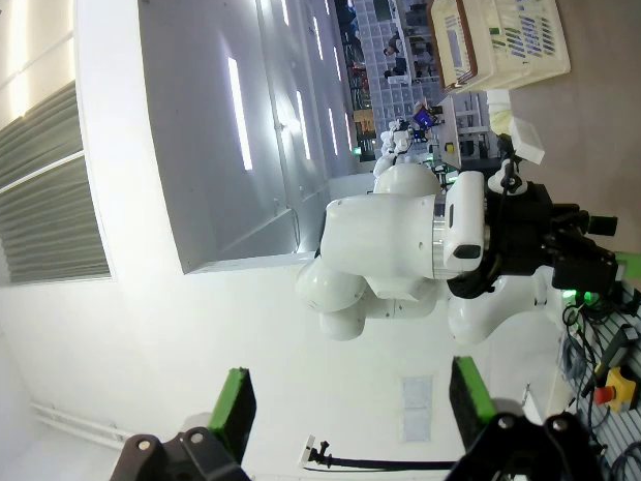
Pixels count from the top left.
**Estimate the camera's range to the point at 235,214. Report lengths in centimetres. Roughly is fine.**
301 cm.

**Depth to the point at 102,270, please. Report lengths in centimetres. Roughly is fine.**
254 cm.

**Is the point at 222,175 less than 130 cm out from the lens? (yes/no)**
No.

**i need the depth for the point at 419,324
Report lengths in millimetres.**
1926 mm.

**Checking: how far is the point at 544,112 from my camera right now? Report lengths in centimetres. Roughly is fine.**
69 cm.

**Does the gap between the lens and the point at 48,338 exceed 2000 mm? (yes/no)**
Yes.

